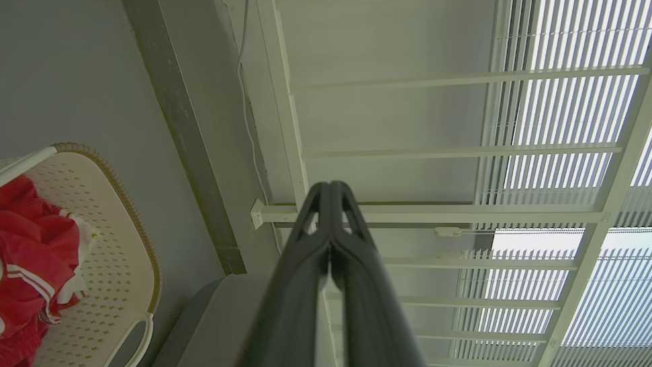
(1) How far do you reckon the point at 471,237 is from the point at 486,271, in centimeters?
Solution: I'd say 12.4 cm.
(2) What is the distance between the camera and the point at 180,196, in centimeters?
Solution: About 76.9 cm.
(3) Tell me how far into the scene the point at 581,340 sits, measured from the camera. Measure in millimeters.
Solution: Around 1306 mm.
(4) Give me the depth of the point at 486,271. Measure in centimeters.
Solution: Looks like 111.3 cm.
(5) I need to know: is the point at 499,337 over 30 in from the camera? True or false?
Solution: True
